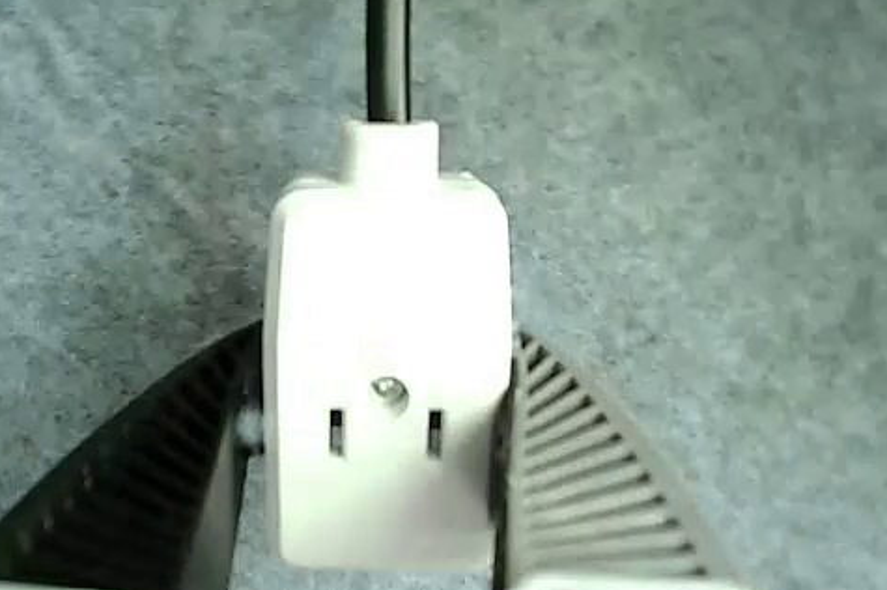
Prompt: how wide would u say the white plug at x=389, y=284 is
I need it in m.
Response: 0.031

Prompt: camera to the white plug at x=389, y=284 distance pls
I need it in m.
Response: 0.105

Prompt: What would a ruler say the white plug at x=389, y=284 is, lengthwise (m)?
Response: 0.057

